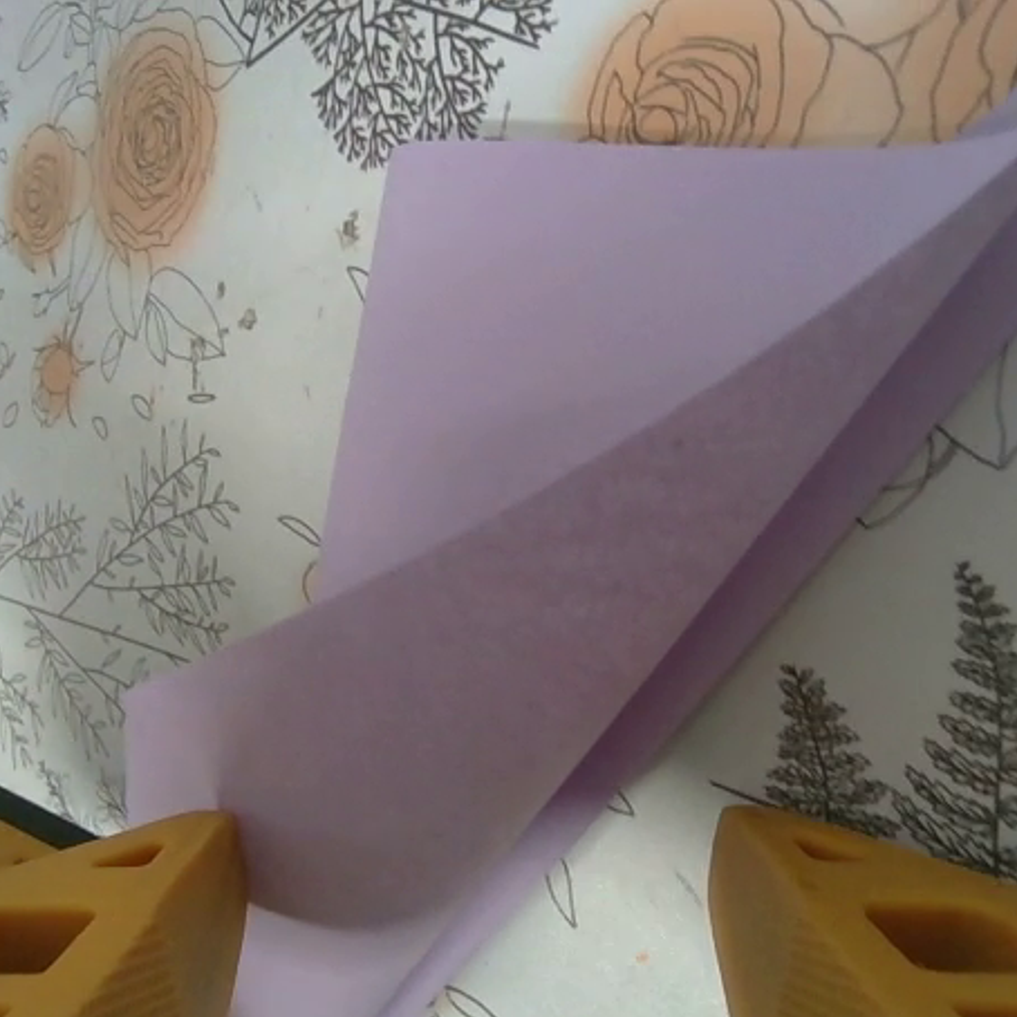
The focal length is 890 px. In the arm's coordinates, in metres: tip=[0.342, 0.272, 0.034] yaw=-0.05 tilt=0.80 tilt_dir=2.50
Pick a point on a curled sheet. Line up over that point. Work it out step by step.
Curled sheet: pixel (650, 446)
Where the gripper would land: (478, 855)
Gap right in the picture ~ 0.020 m
Gap up in the picture ~ 0.042 m
Picture right, in the arm's axes = (cos(yaw), sin(yaw)) = (cos(-0.05), sin(-0.05)) = (0.999, -0.050)
Picture up, in the arm's axes = (-sin(yaw), cos(yaw)) = (0.050, 0.999)
Move = gap right * picture right + gap up * picture up = 0.020 * (0.999, -0.050) + 0.042 * (0.050, 0.999) = (0.022, 0.041) m
New position = tip + move = (0.342, 0.272) + (0.022, 0.041) = (0.364, 0.313) m
Distance to move = sqrt(0.022**2 + 0.041**2) = 0.047 m
Lined up already (within 0.02 m)? 0.047 >= 0.02, so no
